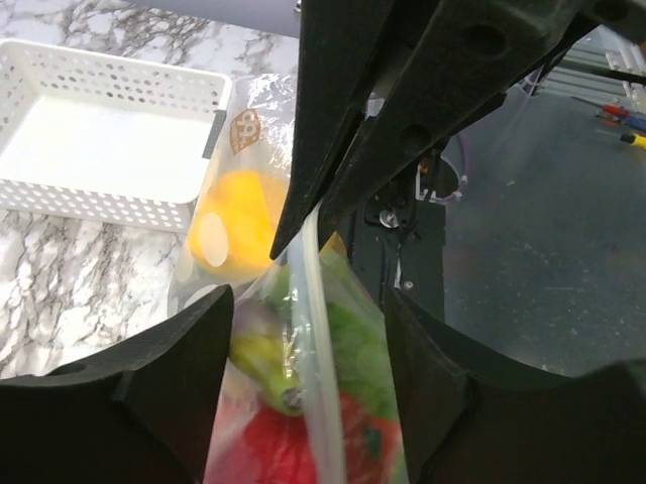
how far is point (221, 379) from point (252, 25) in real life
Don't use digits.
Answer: Thirty inches.
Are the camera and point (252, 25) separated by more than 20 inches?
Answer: Yes.
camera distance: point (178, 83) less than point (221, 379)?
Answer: No.
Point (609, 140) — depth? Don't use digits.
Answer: Twenty-seven inches.
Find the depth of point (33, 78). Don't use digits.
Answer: Twenty-one inches.
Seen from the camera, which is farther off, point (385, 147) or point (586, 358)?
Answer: Point (586, 358).
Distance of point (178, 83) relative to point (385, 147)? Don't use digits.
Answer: Twenty inches.
